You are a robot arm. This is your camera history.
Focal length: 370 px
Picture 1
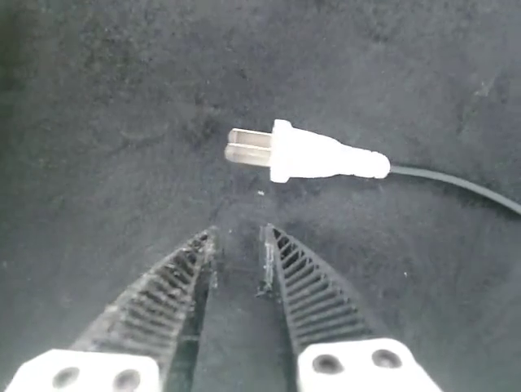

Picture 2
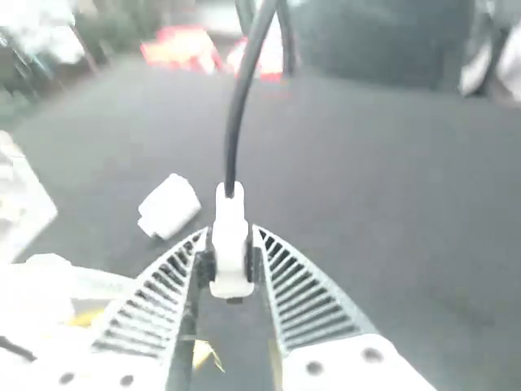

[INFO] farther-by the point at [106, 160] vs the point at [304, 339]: 41.6 centimetres
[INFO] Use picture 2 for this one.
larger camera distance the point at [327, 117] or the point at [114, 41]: the point at [114, 41]
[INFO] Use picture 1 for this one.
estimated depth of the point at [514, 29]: 13.1 centimetres
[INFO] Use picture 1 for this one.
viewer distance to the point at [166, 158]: 13.4 centimetres
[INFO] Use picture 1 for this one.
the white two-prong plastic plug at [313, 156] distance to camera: 12.7 centimetres
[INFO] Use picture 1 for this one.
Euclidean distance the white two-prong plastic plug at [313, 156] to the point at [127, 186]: 6.8 centimetres
